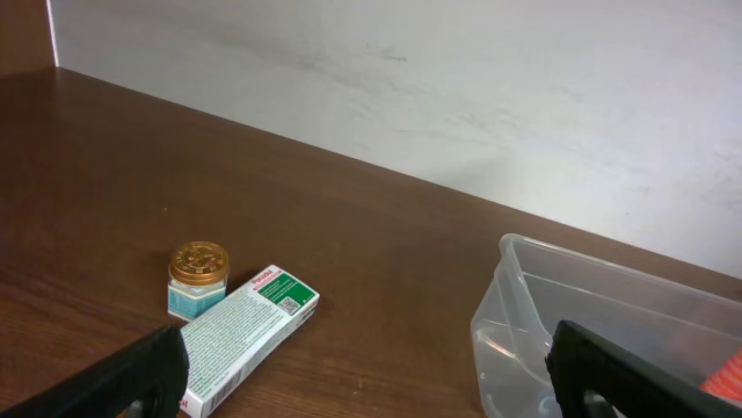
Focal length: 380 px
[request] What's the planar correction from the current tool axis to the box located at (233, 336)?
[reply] Left 3.6 inches; down 4.4 inches
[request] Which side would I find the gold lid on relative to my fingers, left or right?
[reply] Left
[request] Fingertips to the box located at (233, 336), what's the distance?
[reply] About 7.3 inches
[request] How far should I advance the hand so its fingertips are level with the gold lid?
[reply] About 6.0 inches
